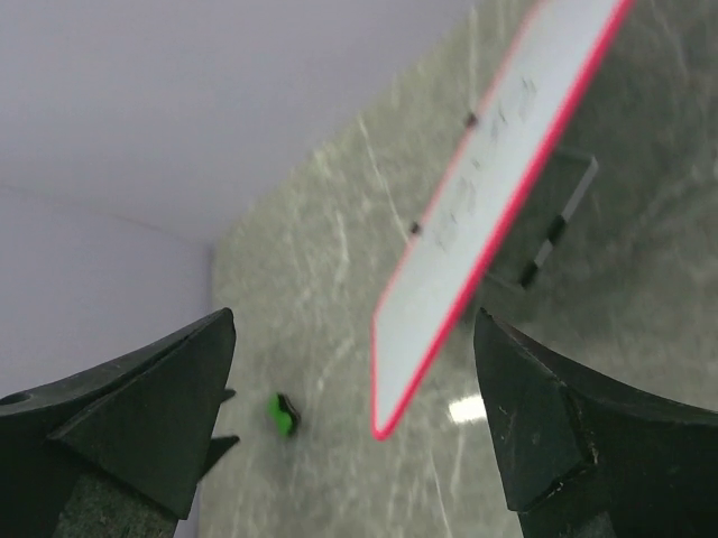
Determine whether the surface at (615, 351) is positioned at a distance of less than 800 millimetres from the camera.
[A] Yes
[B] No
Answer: [A]
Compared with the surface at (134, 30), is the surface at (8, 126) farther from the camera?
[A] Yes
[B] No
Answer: [A]
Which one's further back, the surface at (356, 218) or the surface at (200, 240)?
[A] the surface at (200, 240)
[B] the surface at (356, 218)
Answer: [A]
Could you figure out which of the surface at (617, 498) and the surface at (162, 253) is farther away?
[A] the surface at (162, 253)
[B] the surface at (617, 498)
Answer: [A]
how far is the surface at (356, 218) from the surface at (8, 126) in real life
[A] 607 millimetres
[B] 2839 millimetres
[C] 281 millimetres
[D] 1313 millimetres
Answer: [A]
